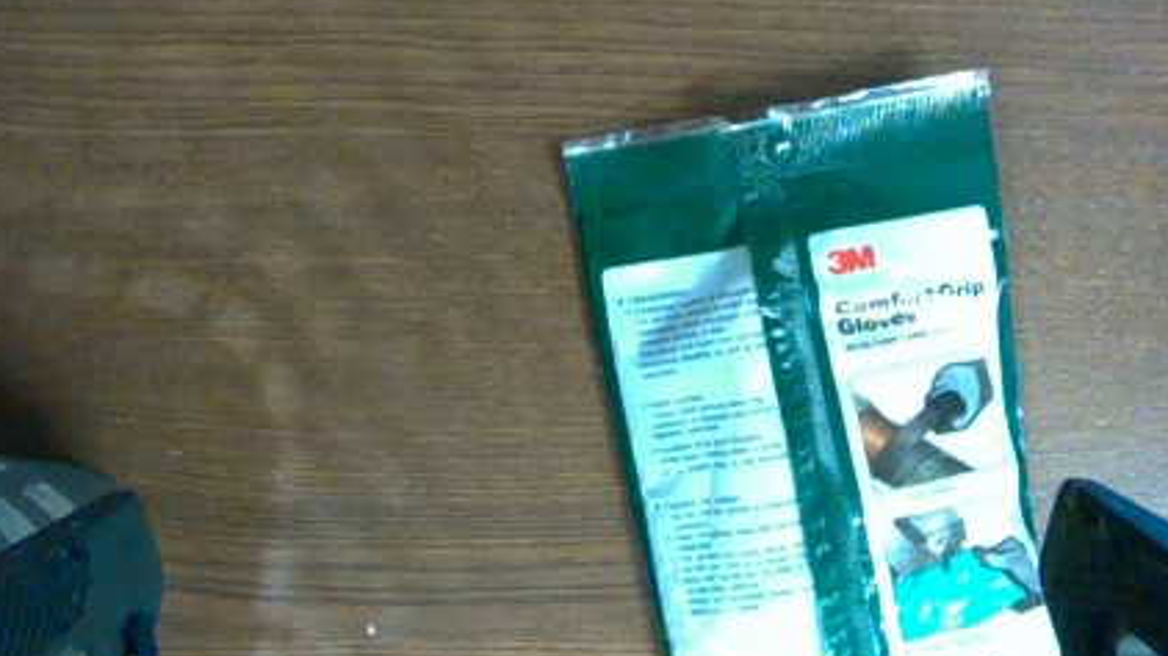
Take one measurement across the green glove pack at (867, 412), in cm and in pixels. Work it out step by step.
Actual span: about 13.4 cm
Edges: (623, 443), (1019, 393)
Span in the image = sqrt((1019 - 623)^2 + (443 - 393)^2) = 399 px
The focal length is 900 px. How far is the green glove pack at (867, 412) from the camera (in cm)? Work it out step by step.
Depth = focal length * actual span / span in the image = 900 * 13.4 / 399 = 30.2 cm
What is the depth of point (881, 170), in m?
0.299
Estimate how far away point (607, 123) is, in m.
0.315
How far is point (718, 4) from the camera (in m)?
0.317
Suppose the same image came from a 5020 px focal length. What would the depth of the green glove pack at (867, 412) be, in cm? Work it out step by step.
Depth = focal length * actual span / span in the image = 5020 * 13.4 / 399 = 168.6 cm
